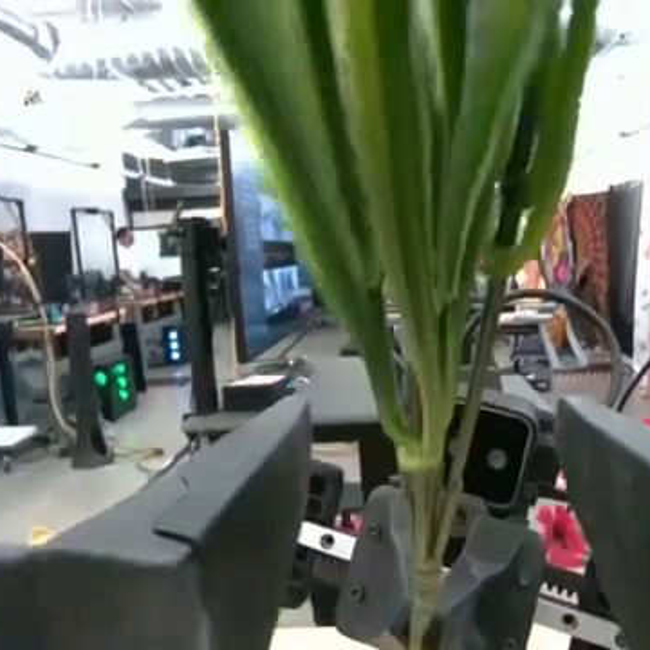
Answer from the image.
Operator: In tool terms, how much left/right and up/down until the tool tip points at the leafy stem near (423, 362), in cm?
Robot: left 0.3 centimeters / up 1.4 centimeters
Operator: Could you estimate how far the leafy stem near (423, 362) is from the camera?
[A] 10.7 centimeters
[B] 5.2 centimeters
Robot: [A]
